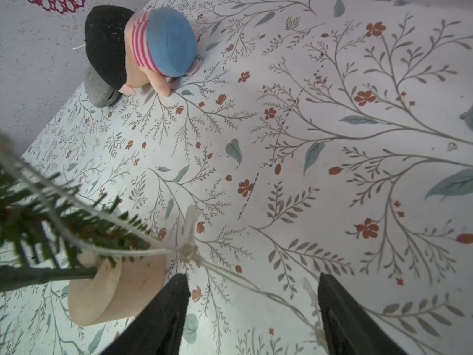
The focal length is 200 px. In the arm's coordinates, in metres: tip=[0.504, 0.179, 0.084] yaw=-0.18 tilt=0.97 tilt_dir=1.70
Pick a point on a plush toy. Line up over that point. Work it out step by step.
Plush toy: at (140, 46)
Where the gripper would land: (290, 282)
Gap right in the picture ≈ -0.180 m
Gap up in the picture ≈ 0.276 m
Picture right, in the arm's axes = (cos(yaw), sin(yaw)) = (cos(-0.18), sin(-0.18)) = (0.984, -0.179)
Picture up, in the arm's axes = (-sin(yaw), cos(yaw)) = (0.179, 0.984)
Move = gap right × picture right + gap up × picture up = -0.180 × (0.984, -0.179) + 0.276 × (0.179, 0.984) = (-0.128, 0.304) m
New position = tip + move = (0.504, 0.179) + (-0.128, 0.304) = (0.376, 0.483) m
Distance to move = √((-0.128)² + 0.304²) = 0.330 m
Lined up before moving (within 0.02 m)? 0.330 ≥ 0.02, so no
